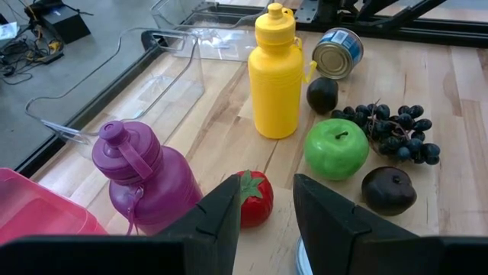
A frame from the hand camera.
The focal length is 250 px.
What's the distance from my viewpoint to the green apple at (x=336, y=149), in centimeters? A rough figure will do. approximately 30 centimeters
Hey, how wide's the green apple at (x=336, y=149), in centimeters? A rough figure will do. approximately 8 centimeters
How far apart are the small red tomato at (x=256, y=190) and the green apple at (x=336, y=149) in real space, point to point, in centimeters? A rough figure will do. approximately 11 centimeters
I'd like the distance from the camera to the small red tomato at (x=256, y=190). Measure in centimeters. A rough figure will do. approximately 28 centimeters
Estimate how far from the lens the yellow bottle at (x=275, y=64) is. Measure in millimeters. approximately 302 millimeters
